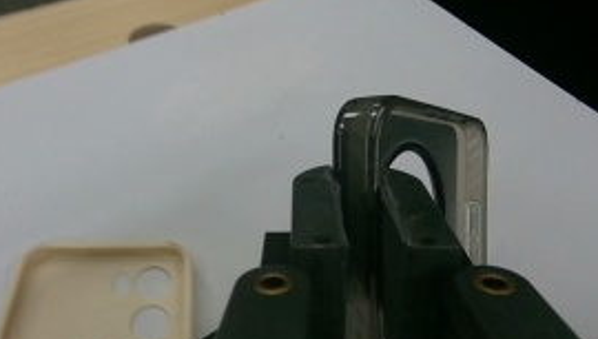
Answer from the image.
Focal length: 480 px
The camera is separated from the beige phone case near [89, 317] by 22.9cm.
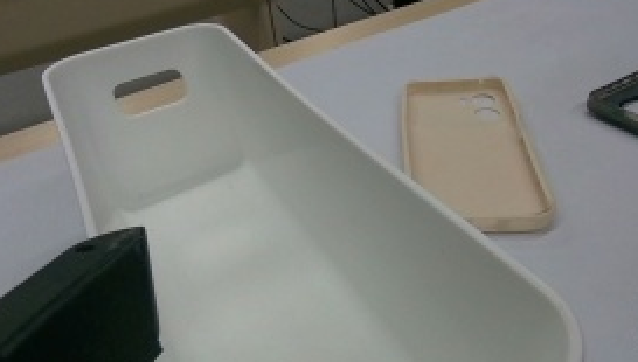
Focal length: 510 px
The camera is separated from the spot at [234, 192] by 33.1cm.
